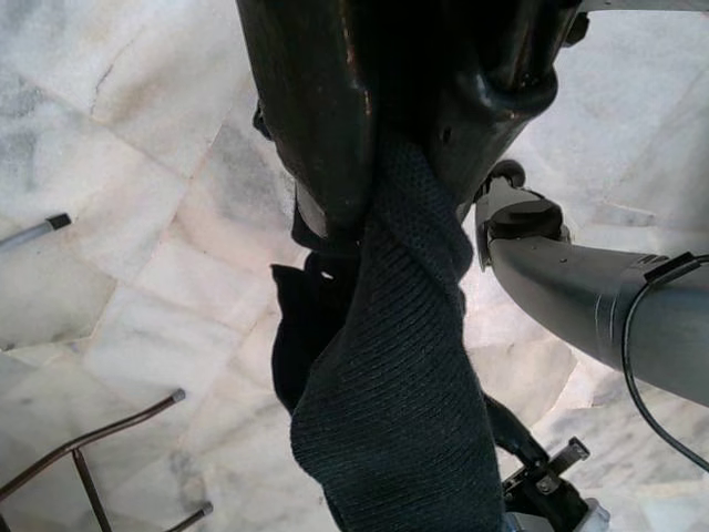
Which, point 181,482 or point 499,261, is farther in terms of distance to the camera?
point 181,482

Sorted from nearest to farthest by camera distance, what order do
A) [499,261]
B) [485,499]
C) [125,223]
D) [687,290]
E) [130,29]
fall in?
[485,499] → [687,290] → [499,261] → [130,29] → [125,223]

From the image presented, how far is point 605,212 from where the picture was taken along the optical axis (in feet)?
2.850

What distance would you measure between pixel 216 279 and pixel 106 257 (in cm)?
22.4

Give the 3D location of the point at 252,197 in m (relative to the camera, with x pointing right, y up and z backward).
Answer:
(-0.199, 0.146, -0.846)

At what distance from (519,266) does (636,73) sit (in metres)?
0.585

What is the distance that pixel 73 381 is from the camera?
101.9 cm

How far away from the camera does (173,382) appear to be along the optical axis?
1033 mm

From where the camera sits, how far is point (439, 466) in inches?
3.34

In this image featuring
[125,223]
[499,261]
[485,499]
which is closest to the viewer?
[485,499]

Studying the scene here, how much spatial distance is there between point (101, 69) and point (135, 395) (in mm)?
711

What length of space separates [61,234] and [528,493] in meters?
0.926

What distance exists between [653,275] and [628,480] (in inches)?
49.89

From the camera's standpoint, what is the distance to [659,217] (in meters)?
0.880

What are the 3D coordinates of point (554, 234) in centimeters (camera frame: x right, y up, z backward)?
(20.7, 4.1, -45.7)

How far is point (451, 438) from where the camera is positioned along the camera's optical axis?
0.272 feet

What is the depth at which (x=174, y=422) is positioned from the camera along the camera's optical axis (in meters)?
1.086

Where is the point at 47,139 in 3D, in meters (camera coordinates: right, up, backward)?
(-0.563, 0.246, -0.794)

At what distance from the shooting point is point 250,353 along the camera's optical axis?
1005mm

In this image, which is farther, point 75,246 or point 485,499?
point 75,246

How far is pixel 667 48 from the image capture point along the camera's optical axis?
0.739m

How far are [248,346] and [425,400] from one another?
0.964 metres

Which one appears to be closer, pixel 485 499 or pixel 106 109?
pixel 485 499
